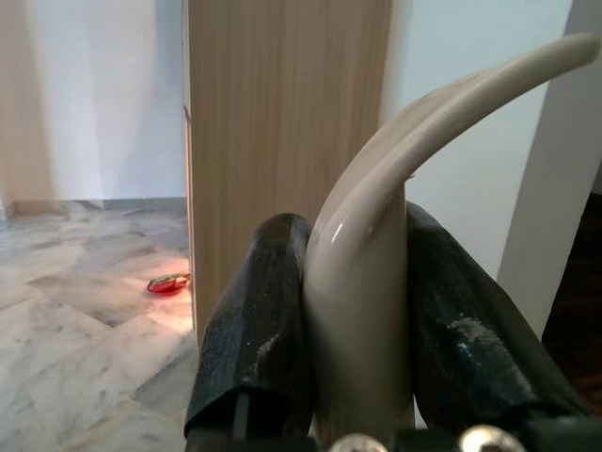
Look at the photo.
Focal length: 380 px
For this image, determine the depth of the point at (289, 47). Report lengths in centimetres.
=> 83.5 centimeters
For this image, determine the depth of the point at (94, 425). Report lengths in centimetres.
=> 103.5 centimeters
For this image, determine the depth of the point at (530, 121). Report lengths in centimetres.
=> 54.4 centimeters
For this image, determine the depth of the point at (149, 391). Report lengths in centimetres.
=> 116.7 centimeters
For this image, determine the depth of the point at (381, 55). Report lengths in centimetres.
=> 88.9 centimeters
